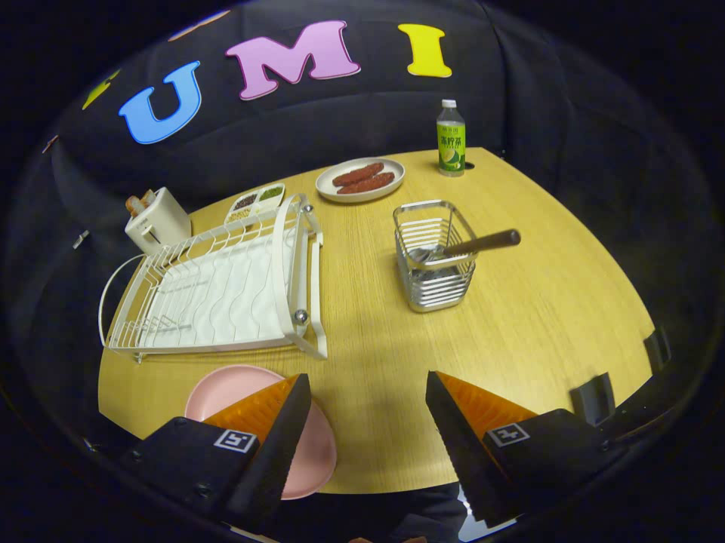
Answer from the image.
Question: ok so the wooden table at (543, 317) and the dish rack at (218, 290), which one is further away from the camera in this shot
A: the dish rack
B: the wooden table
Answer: A

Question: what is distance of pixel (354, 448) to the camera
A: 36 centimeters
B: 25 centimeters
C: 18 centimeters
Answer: C

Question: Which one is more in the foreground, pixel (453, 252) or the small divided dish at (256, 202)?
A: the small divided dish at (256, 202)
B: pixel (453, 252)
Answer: B

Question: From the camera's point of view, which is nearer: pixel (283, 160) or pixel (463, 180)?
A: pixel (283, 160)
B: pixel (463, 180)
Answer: B

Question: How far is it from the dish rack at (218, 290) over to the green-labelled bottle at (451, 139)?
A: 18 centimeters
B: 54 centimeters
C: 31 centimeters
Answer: B

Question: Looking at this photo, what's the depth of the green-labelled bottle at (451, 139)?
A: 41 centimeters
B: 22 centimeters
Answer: A

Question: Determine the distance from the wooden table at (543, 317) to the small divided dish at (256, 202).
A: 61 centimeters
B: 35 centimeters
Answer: A

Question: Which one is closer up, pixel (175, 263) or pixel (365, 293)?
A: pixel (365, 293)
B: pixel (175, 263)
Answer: A

